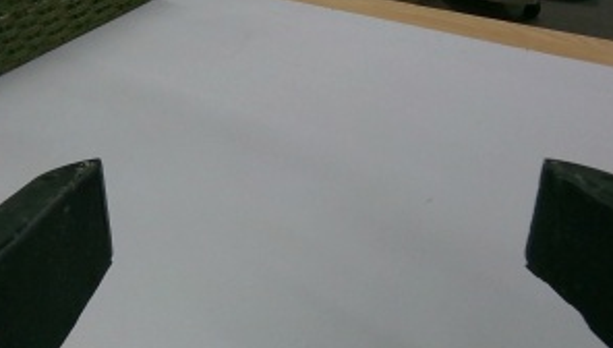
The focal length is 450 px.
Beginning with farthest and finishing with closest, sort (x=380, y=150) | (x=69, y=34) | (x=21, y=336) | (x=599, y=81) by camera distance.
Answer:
1. (x=69, y=34)
2. (x=599, y=81)
3. (x=380, y=150)
4. (x=21, y=336)

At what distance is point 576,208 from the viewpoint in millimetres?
82

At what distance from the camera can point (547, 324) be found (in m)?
0.227

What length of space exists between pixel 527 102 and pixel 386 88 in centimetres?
10.7

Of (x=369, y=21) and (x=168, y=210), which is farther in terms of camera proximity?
(x=369, y=21)

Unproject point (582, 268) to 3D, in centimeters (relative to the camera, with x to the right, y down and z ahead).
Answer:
(4.8, 1.6, 8.3)

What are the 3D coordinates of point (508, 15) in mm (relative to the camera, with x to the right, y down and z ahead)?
(770, -608, 1735)

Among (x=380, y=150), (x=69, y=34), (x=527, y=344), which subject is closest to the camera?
(x=527, y=344)

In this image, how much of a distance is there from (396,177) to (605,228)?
8.85 inches

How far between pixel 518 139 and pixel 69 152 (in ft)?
1.073

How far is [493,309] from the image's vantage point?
0.766ft

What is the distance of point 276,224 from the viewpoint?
274mm

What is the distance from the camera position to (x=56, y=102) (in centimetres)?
37.5

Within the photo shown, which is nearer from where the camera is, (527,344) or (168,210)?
(527,344)

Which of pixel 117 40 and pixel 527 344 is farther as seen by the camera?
pixel 117 40

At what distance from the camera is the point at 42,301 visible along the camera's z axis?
69 millimetres

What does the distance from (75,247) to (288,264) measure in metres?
0.183

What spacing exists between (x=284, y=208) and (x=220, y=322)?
0.267 ft

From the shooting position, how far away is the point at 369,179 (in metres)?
0.301

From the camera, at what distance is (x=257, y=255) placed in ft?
0.847

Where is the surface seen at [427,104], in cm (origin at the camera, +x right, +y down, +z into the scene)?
(9.4, -5.5, 35.8)

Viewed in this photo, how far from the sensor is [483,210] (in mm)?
279

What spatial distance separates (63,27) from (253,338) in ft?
1.290
